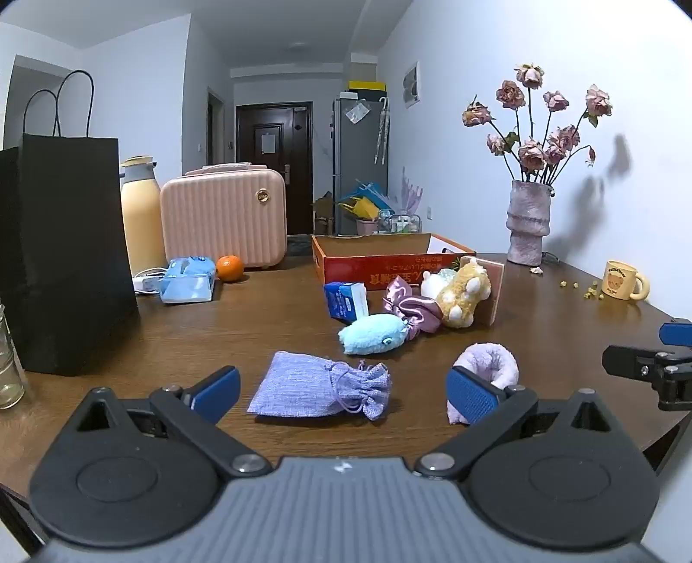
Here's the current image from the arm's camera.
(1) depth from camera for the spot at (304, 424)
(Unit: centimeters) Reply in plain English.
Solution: The depth of the spot at (304, 424) is 29.1cm.
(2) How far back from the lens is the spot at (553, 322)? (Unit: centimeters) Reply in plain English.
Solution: In camera coordinates, the spot at (553, 322) has a depth of 48.9cm.
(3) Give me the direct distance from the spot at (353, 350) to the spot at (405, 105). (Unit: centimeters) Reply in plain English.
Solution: From the spot at (353, 350) to the spot at (405, 105) it is 270.8cm.
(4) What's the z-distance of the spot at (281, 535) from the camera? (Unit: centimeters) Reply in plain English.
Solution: The distance from the camera to the spot at (281, 535) is 3.9cm.
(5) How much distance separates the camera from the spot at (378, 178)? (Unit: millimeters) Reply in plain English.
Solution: The depth of the spot at (378, 178) is 3254mm.
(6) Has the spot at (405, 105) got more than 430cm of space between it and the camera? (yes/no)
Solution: No
